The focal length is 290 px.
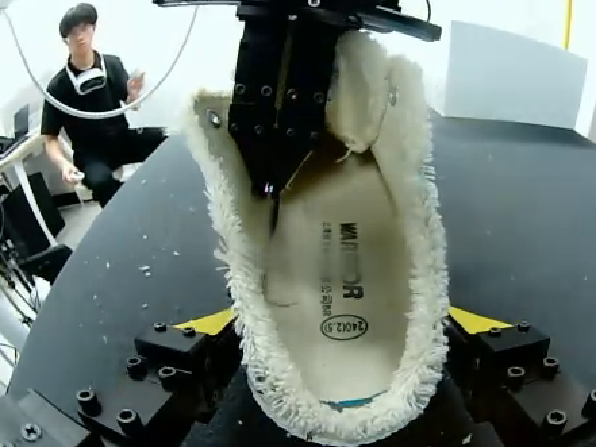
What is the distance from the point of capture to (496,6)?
3.055 ft

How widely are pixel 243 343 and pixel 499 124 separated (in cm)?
41.7

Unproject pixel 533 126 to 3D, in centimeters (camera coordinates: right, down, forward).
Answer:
(35.8, -15.2, 31.2)

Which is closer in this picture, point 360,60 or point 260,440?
point 260,440

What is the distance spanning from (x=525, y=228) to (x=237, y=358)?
0.194 m

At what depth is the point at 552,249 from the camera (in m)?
0.133

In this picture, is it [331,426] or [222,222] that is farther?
[222,222]

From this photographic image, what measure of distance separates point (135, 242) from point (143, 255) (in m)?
0.021

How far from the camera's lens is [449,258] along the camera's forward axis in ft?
0.481

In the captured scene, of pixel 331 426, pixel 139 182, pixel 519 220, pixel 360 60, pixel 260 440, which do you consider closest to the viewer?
pixel 331 426

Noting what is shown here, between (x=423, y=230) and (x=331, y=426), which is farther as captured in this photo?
(x=423, y=230)

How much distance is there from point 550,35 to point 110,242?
2.179 meters

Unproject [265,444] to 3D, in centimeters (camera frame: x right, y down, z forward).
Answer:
(-1.6, 8.4, 8.5)

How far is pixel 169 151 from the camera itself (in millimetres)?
330

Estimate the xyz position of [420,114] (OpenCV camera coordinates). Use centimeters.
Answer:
(4.5, -4.1, 9.3)

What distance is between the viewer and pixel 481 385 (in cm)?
5.9

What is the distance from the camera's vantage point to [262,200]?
14.6 cm

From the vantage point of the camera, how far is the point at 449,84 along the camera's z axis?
12.16 inches

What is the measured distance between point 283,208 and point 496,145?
0.271 meters

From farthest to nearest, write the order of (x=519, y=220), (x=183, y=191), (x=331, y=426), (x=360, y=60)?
(x=183, y=191)
(x=519, y=220)
(x=360, y=60)
(x=331, y=426)

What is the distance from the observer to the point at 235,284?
0.305ft

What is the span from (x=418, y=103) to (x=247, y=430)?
143mm

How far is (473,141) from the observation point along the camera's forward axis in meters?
0.271
